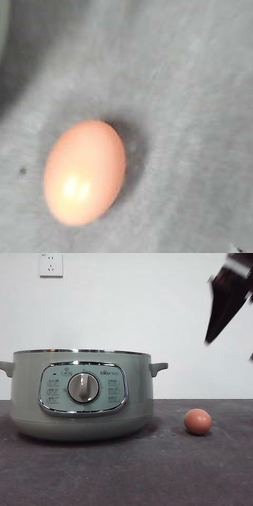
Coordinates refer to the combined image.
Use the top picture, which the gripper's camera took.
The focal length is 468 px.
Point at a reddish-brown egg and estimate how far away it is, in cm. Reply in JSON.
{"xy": [85, 173], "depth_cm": 24.2}
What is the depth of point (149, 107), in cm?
27.9
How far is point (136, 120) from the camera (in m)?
0.28
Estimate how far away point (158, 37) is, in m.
0.29
